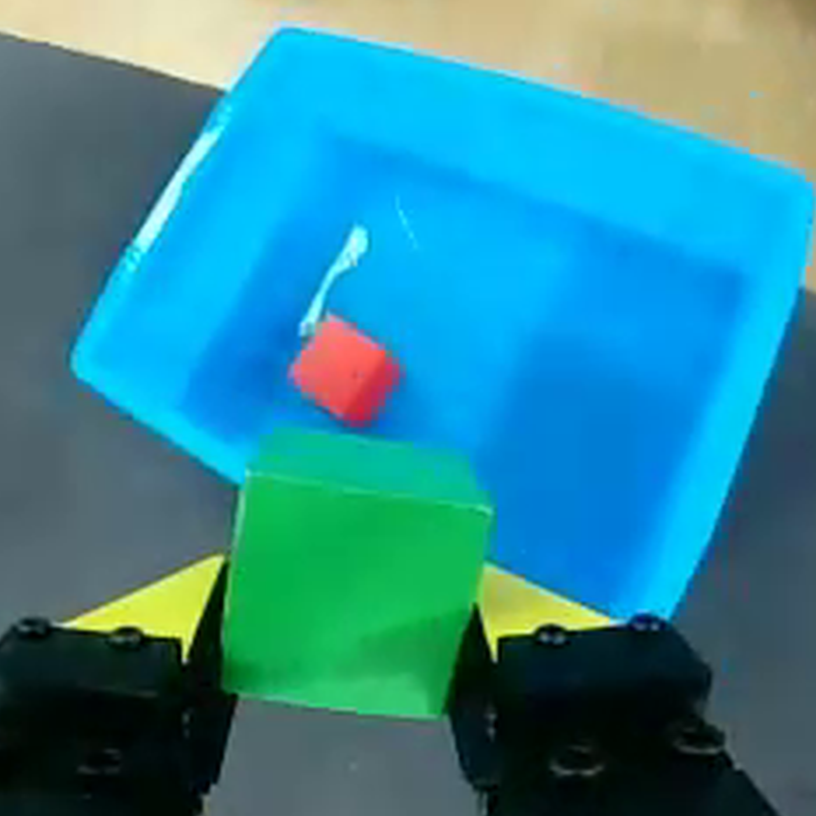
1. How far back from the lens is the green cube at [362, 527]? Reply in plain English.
From the viewpoint of this photo, the green cube at [362, 527] is 0.095 m away.
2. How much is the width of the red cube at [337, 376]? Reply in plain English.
To fit around the red cube at [337, 376], the fingers should spread 0.038 m.
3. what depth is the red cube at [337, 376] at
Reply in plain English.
The range from the camera to the red cube at [337, 376] is 0.275 m.
